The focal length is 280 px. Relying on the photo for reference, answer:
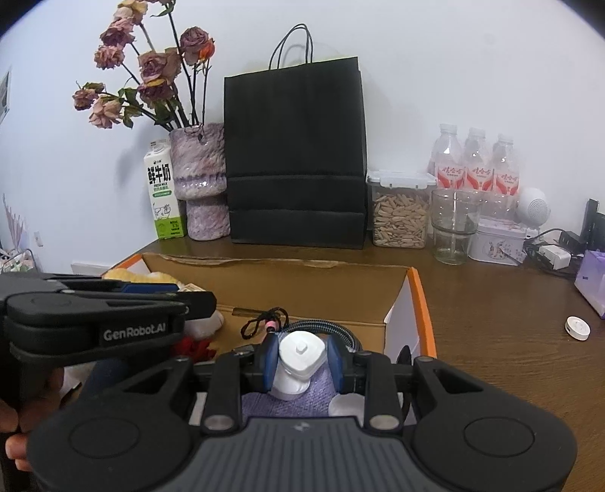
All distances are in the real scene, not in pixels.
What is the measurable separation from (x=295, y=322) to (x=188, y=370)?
0.209 m

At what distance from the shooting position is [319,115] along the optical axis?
1.334ft

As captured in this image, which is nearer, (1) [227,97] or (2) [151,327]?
(2) [151,327]

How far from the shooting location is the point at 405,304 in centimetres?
23.3

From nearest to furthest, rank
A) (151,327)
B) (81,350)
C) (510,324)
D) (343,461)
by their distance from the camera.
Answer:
1. (343,461)
2. (81,350)
3. (151,327)
4. (510,324)

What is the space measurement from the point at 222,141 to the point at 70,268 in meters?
1.109

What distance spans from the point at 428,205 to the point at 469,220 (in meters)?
0.076

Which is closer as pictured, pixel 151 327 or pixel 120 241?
pixel 151 327

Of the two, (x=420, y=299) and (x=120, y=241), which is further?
(x=120, y=241)

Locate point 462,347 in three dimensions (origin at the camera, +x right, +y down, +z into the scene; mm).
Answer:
(162, 75, 246)

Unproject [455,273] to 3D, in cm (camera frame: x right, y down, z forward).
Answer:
(23.2, 0.0, 38.6)

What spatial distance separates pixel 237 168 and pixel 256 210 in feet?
0.292

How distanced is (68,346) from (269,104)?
0.475 metres

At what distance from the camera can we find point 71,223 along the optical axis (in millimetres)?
870

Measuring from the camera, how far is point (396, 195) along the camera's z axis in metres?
0.435

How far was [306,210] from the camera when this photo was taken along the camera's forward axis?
483mm

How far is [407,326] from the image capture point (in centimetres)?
20.9

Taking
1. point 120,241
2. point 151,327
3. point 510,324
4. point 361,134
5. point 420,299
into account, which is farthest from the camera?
point 120,241

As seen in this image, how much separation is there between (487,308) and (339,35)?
21.85 inches

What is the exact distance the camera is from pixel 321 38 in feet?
1.383

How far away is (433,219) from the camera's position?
0.426 meters

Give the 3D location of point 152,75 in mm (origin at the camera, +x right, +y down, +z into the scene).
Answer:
(-257, -336, 337)

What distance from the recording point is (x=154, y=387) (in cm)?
7.4
